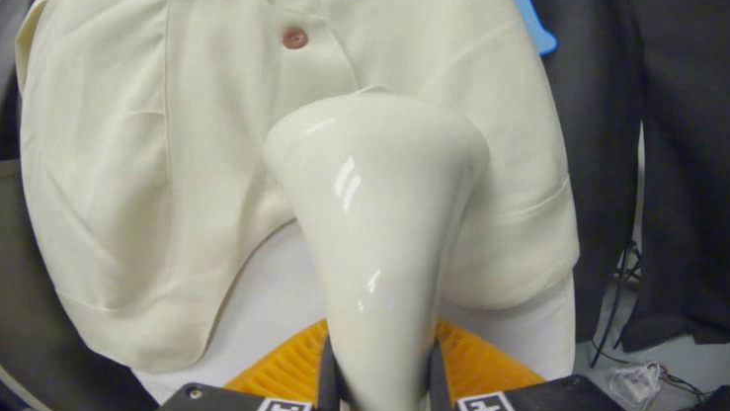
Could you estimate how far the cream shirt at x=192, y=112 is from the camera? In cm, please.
approx. 15.8 cm

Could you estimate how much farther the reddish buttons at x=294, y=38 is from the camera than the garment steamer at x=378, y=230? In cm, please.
approx. 4.2 cm

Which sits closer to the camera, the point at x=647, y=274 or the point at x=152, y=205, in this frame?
the point at x=152, y=205

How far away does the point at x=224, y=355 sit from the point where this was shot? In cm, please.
approx. 16.9 cm

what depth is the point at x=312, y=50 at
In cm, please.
approx. 15.5 cm

